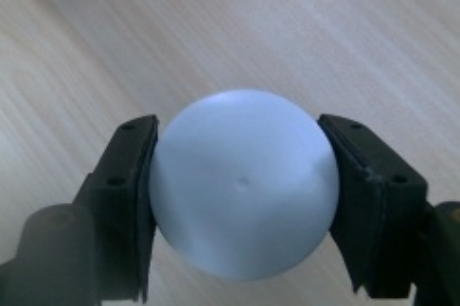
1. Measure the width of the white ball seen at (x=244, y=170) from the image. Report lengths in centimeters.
Close to 3.9 centimeters.
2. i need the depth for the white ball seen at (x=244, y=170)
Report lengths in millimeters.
84 millimeters.
